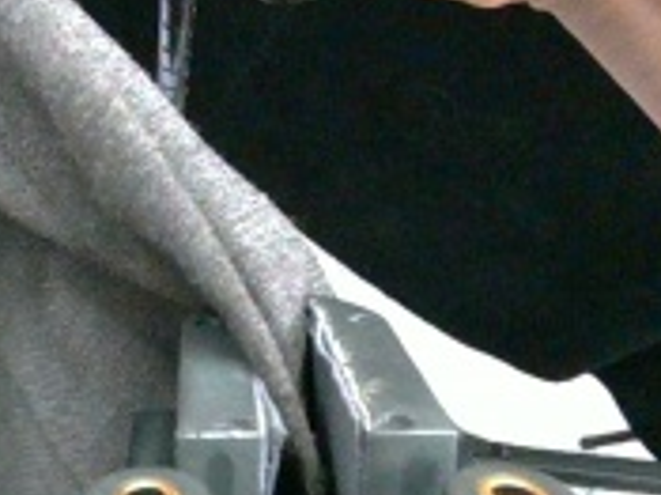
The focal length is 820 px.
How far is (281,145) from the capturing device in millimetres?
1096

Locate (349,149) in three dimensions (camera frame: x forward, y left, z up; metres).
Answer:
(1.079, -0.019, 0.124)

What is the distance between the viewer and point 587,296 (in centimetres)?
122.2

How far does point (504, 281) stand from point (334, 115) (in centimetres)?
36.8

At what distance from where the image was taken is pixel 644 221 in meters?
1.095

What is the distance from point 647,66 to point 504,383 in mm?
1398

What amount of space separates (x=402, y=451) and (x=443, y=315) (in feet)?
4.067

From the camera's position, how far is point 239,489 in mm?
80

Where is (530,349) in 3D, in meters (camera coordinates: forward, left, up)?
(1.333, -0.306, -0.162)

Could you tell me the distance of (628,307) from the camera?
122.4cm

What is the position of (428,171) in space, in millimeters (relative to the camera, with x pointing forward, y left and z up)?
(1087, -119, 94)

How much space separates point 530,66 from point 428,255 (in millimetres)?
337

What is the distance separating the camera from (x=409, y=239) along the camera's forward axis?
1190 mm

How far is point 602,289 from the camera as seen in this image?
3.943 ft

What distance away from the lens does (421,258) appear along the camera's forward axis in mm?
1213

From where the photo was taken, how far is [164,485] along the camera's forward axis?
0.071 metres
